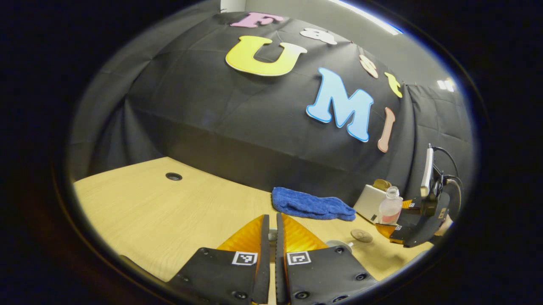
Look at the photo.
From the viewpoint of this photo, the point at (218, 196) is 355 millimeters away.
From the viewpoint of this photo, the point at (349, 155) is 569 millimeters away.
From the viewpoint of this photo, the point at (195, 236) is 164 millimeters away.
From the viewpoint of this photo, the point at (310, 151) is 540 millimeters away.
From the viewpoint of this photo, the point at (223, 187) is 436 millimeters away.
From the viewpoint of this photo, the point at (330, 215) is 416 millimeters away.
